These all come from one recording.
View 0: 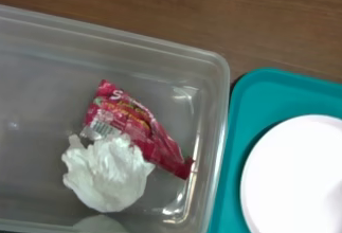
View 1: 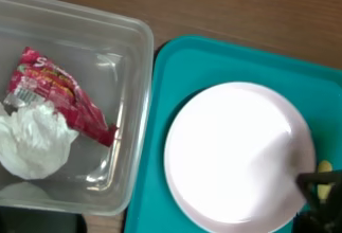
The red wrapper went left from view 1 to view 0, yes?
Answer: no
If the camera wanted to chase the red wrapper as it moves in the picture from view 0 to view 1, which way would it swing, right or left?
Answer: left
